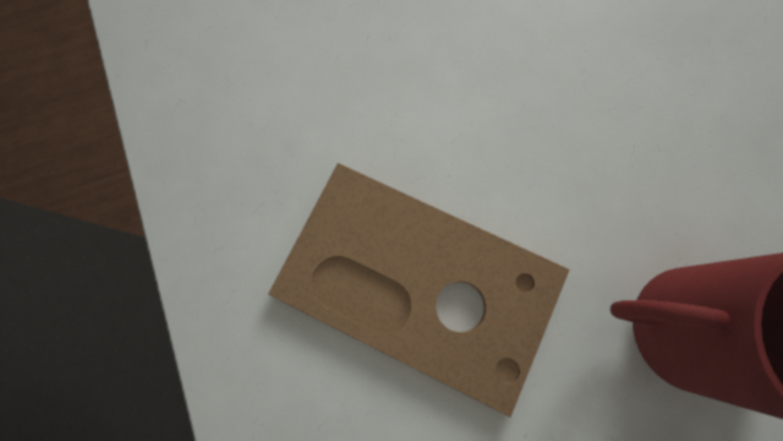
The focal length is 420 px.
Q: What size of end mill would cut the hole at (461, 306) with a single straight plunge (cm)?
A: 3.4
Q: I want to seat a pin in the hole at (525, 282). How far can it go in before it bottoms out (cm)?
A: 0.4
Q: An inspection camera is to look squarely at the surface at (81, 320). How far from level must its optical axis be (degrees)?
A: 0
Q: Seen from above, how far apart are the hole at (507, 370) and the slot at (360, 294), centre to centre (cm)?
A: 10.8
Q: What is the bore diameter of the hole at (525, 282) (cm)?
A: 1.3
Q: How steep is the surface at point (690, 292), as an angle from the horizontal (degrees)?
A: 90
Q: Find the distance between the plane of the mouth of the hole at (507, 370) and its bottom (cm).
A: 0.3
